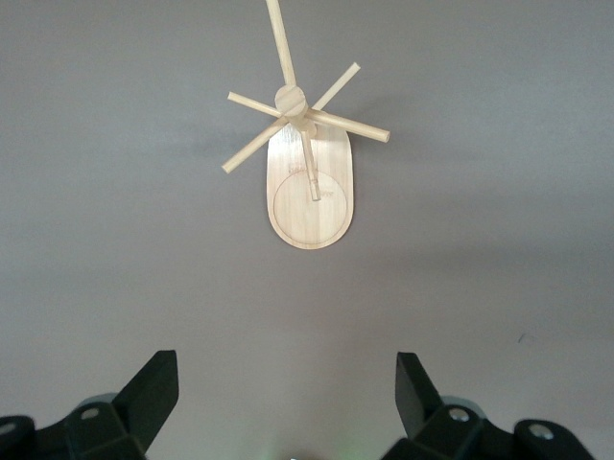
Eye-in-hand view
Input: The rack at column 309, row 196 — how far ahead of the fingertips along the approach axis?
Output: 17.3 in
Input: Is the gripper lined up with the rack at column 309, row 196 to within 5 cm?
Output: No
